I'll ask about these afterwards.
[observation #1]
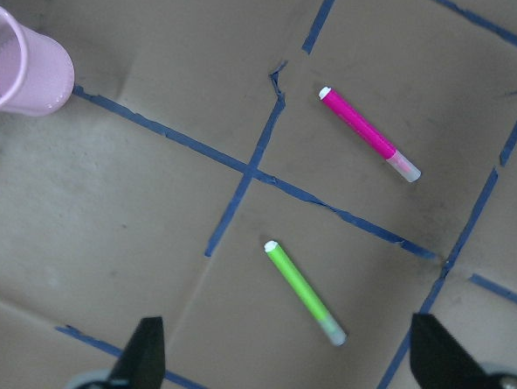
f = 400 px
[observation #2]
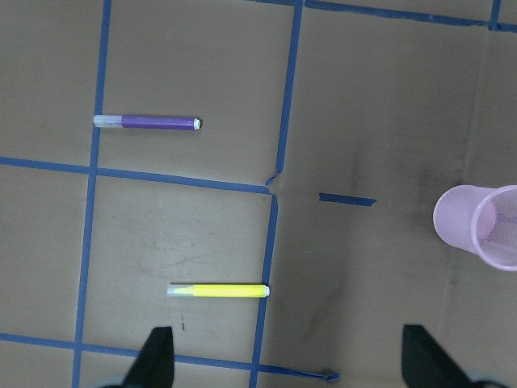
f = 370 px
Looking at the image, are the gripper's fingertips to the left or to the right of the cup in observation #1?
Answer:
right
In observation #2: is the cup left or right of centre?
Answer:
right
